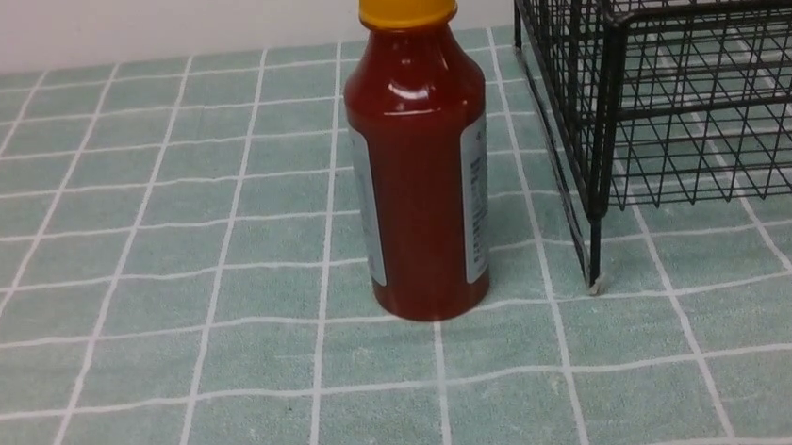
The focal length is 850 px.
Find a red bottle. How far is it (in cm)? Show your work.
Position in the image: (417, 169)
Edges: (352, 146), (486, 143)
Apparent span = √((486 - 352)² + (146 - 143)²) = 134 px
Physical span ≈ 5.0 cm
Depth = focal length · physical span / apparent span = 850 · 5.0 / 134 = 31.7 cm
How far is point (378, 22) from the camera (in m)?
0.281
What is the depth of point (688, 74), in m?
0.497
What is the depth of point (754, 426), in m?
0.307
